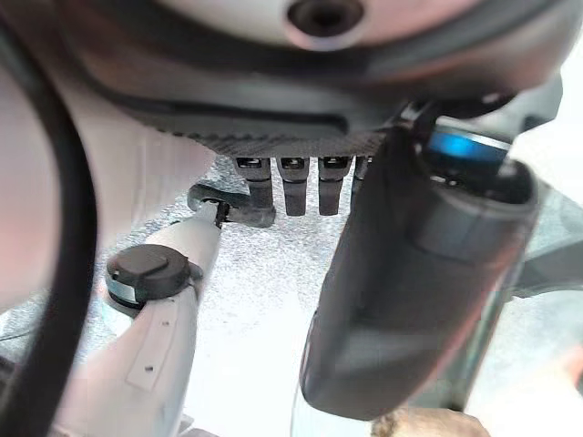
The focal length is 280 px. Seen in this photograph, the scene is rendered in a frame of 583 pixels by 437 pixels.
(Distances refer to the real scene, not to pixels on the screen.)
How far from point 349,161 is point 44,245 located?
0.448ft

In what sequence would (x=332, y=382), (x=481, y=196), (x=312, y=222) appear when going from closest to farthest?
(x=481, y=196)
(x=332, y=382)
(x=312, y=222)

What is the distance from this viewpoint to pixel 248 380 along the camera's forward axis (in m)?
0.951

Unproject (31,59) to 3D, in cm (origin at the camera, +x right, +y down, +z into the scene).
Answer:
(-8.5, -5.2, 8.3)

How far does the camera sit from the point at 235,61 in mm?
49

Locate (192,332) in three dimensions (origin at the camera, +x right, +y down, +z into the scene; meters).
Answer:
(-0.112, 0.104, 0.273)

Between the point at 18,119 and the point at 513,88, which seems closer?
the point at 513,88

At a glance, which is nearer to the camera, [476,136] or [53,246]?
[476,136]

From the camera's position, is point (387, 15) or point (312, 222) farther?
point (312, 222)

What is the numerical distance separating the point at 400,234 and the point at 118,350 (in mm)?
268

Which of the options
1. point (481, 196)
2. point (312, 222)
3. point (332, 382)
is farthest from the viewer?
point (312, 222)

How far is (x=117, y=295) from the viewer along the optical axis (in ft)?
0.914

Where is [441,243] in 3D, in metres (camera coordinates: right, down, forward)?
(0.022, 0.002, 0.045)

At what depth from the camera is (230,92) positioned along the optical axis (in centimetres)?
5.3

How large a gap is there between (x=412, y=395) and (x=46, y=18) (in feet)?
0.475

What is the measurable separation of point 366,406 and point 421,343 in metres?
0.037

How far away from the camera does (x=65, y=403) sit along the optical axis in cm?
17.7

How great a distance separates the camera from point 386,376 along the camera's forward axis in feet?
0.238

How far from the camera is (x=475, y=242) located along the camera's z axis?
1.69 inches

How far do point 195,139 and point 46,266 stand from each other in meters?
0.108

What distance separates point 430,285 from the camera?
0.050 meters

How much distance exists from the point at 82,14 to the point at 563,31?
0.076m

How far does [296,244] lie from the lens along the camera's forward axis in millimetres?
721
